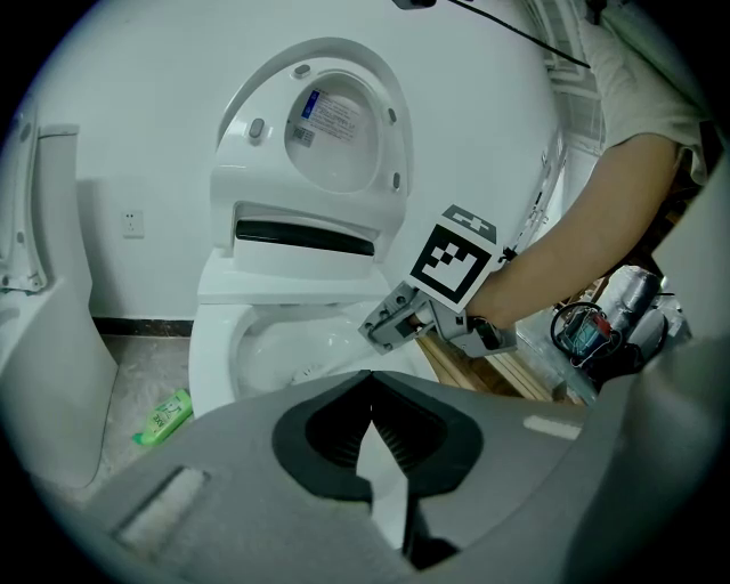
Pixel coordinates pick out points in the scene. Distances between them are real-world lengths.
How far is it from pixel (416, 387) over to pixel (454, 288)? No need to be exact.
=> Around 88 millimeters.
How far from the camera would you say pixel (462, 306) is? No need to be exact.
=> I'd estimate 134 millimeters.
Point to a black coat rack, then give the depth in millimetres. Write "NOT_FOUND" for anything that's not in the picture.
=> NOT_FOUND
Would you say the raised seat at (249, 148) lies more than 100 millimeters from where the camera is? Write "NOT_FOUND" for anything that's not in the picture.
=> yes
